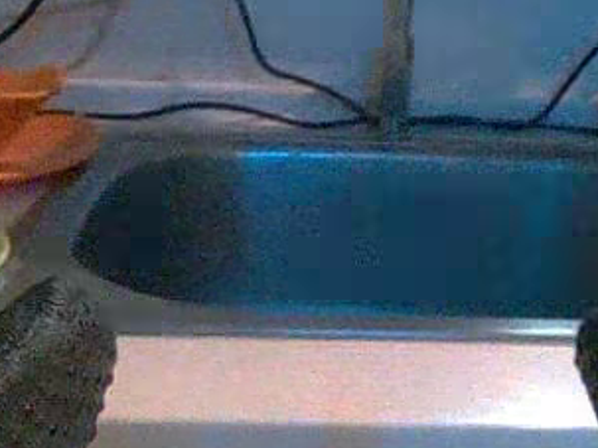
Q: camera-to-point (x=210, y=30) minus camera-to-point (x=275, y=429)? [centimetres] Round it.
A: Approximately 46 cm.
Q: Quick one: depth of point (x=506, y=125)? [centimetres] Round it.
A: Around 78 cm.
Q: Please compute the straight-line distance between point (x=506, y=125) and point (x=56, y=387). [centimetres] Round it.
A: Looks like 74 cm.
Q: In this photo, does point (x=26, y=174) lie less than 34 cm from the point the shot was taken from?
A: No.
